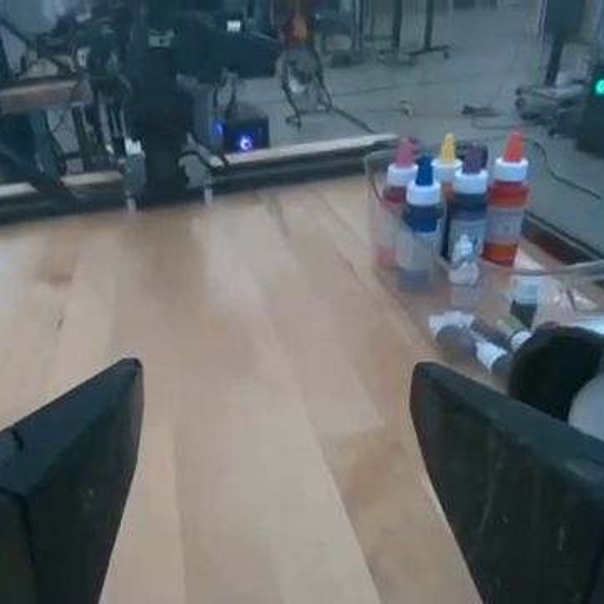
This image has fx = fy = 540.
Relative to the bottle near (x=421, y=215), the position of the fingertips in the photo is lower.
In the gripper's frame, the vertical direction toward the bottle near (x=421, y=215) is down.
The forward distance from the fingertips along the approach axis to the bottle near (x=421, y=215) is 35.2 cm.
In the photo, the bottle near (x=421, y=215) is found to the right of the gripper.
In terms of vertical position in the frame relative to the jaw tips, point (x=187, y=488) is further down.
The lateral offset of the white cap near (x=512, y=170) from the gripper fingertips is 23.3 cm to the right.
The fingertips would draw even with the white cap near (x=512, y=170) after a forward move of 37.1 cm.
